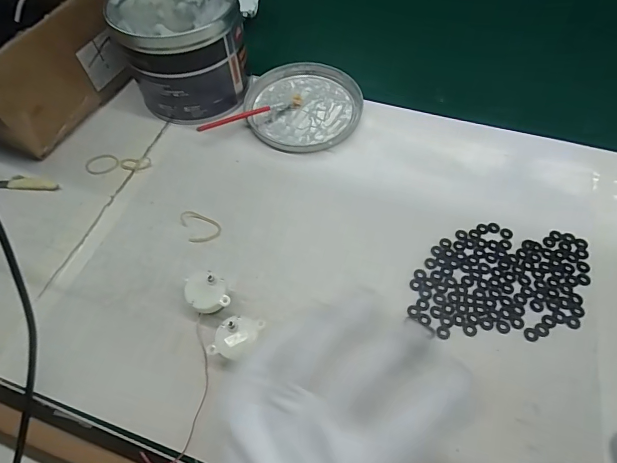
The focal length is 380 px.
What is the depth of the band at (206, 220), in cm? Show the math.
Edge pixels: (182, 225), (220, 225)
Real span ≈ 3.6 cm
Span in the image = 220 - 182 = 38 px
Depth = focal length × real span / span in the image = 380 × 3.6 / 38 = 36.0 cm
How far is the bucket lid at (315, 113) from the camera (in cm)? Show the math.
Edge pixels: (243, 107), (363, 107)
Real span ≈ 13.7 cm
Span in the image = 363 - 243 = 120 px
Depth = focal length × real span / span in the image = 380 × 13.7 / 120 = 43.4 cm
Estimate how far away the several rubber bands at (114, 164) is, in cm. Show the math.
Edge pixels: (85, 166), (151, 160)
Real span ≈ 6.9 cm
Span in the image = √((151 - 85)² + (166 - 160)²) = 66 px
Depth = focal length × real span / span in the image = 380 × 6.9 / 66 = 39.7 cm
